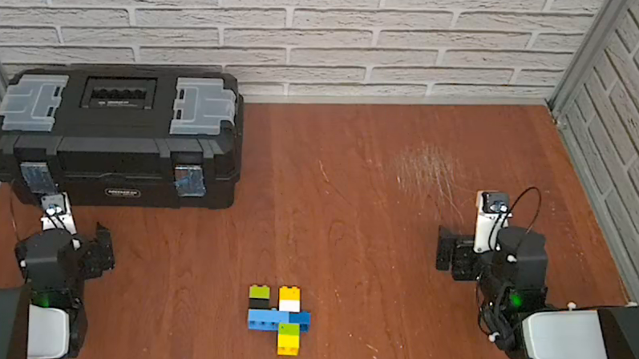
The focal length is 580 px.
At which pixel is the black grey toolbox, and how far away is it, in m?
(62, 136), 0.921 m
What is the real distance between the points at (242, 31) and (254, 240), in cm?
41.4
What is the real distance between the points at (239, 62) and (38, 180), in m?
0.466
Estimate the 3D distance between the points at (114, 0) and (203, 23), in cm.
17.2
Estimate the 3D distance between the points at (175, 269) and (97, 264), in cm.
14.7
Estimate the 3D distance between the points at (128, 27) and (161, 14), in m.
0.076
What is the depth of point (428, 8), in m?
1.100
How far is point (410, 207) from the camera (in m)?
1.067
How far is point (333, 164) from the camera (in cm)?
112.7
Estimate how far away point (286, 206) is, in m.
1.064
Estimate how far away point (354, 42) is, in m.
1.165
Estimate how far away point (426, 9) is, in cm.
110.2
